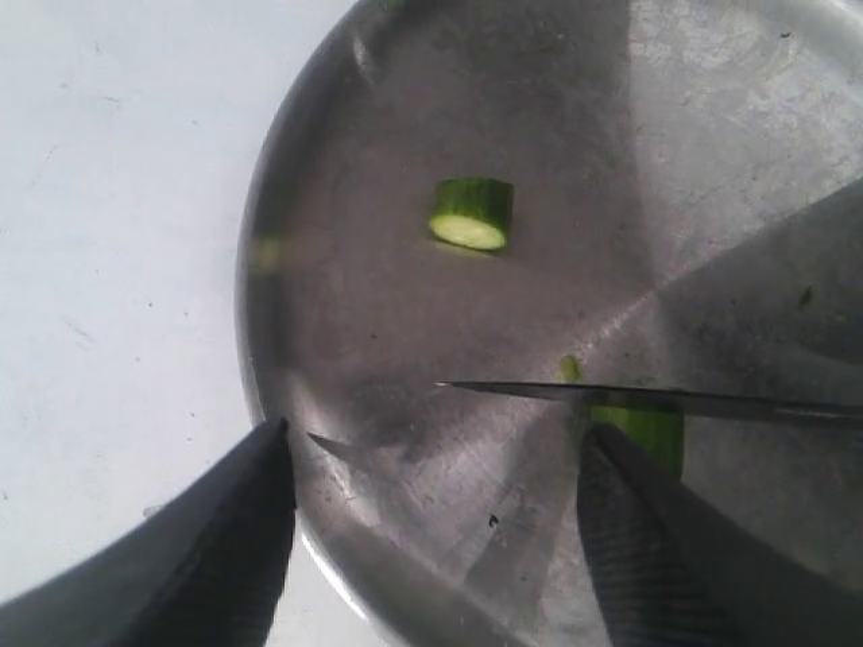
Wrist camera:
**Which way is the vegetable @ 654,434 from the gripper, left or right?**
My answer: right.

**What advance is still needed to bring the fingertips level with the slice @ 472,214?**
Close to 6.6 cm.

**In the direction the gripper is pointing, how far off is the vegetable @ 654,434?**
4.6 cm along the approach axis.

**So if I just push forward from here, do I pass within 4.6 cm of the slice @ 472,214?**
yep

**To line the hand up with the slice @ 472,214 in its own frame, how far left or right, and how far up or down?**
Aligning the claw with the slice @ 472,214 in the end effector's frame takes 1.0 cm to the right and 3.1 cm up.

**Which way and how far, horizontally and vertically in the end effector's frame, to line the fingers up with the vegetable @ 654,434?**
Go 5.6 cm to the right and 2.2 cm down.

